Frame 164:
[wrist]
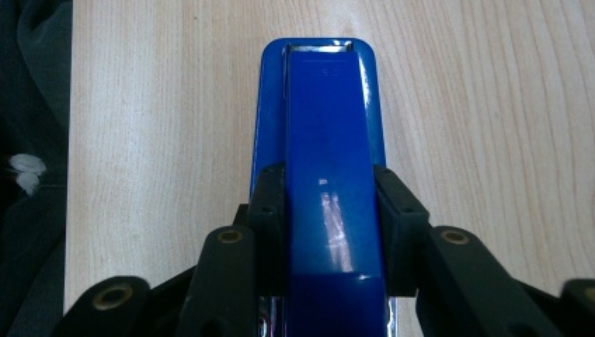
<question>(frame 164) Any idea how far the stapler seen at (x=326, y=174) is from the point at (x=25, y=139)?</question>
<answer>9.7 in</answer>
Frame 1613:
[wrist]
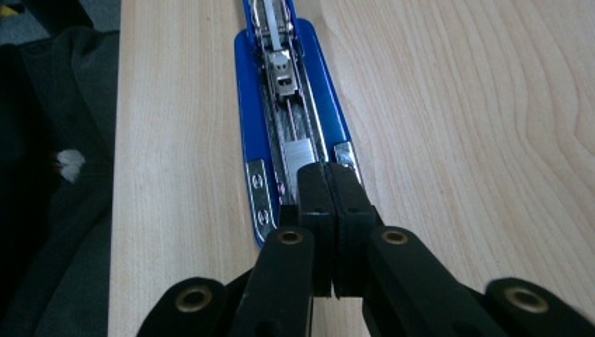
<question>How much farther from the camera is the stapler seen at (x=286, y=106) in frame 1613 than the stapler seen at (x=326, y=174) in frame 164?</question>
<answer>2.4 in</answer>
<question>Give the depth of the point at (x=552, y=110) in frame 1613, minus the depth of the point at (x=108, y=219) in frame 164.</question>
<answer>1.4 in</answer>
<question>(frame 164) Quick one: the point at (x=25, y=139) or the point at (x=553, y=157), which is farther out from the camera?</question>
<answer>The point at (x=25, y=139)</answer>
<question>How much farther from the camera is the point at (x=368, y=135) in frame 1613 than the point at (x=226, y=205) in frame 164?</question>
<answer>1.5 in</answer>
